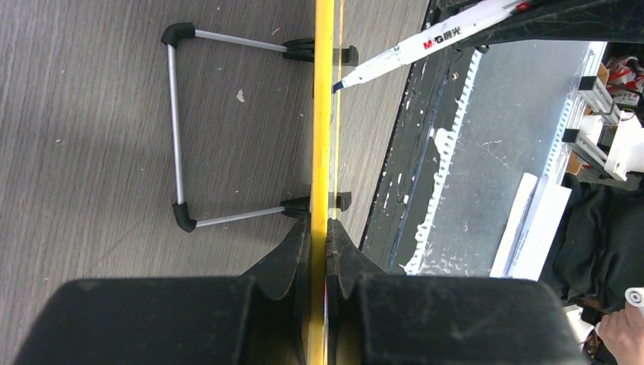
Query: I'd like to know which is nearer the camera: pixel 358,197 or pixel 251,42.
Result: pixel 251,42
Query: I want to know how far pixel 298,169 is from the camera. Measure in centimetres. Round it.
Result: That's 33 cm.
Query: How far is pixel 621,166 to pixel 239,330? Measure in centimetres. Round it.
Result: Roughly 113 cm.
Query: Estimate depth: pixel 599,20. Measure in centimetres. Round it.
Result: Depth: 11 cm.
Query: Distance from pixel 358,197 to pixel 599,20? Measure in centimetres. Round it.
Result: Looks like 29 cm.
